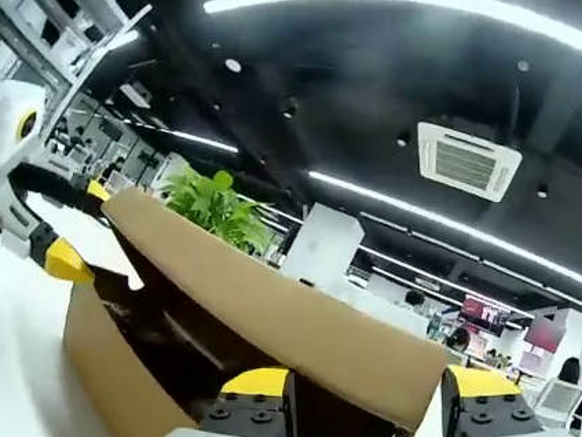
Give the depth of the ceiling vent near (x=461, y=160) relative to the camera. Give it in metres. about 2.268 metres
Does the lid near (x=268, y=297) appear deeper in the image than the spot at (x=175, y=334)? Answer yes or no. no
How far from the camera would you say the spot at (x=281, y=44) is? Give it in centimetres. about 252.0 centimetres
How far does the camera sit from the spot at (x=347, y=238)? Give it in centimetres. about 510.9 centimetres
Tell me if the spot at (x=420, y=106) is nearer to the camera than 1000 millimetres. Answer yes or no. no
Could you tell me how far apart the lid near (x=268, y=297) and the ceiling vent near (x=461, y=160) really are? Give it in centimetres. about 269.8 centimetres
